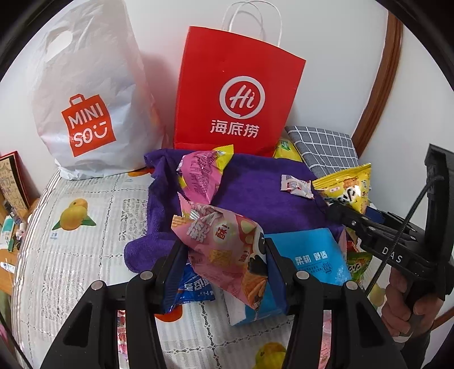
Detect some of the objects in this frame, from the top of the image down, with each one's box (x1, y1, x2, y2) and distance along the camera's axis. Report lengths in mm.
1. red paper bag: [174, 26, 305, 156]; 261 mm
2. gray checkered cushion: [285, 126, 359, 178]; 447 mm
3. purple towel: [124, 149, 342, 273]; 335 mm
4. blue tissue pack: [224, 228, 351, 325]; 178 mm
5. green snack bag: [346, 251, 372, 286]; 194 mm
6. dark blue snack packet: [175, 262, 215, 305]; 165 mm

